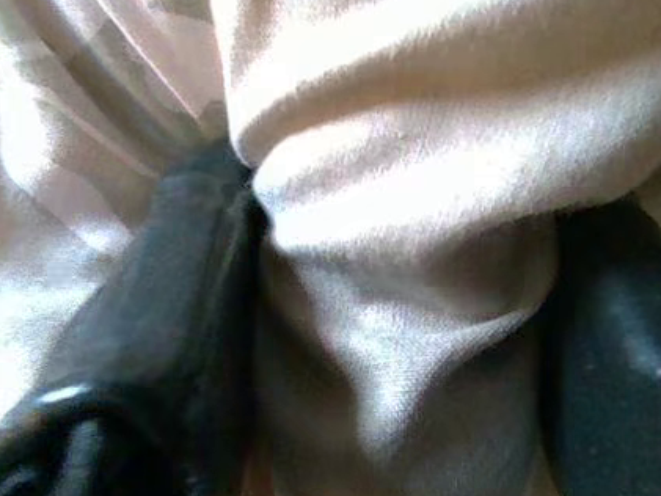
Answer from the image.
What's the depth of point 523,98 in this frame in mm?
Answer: I'd say 53 mm.
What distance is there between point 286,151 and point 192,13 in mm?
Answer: About 26 mm apart.
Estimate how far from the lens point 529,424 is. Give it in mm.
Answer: It's about 70 mm away.
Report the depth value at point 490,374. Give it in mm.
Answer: Close to 66 mm.
